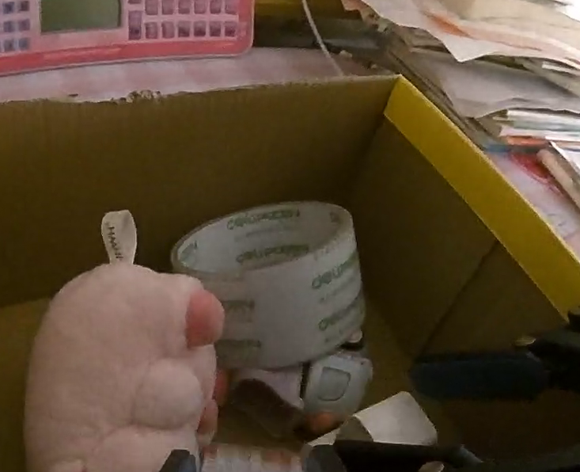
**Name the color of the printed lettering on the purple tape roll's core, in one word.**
Green, though the roll is whitish rather than purple.

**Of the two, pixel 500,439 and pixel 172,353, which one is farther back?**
Comparing how far pixel 500,439 and pixel 172,353 are from the camera, the farther is pixel 500,439.

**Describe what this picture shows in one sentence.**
An open cardboard box with a yellow edge holds a pink plush toy, a large roll of tape and some smaller items, with dark gripper parts at the lower right, and a pink toy-like device with keys and a pile of papers in the background.

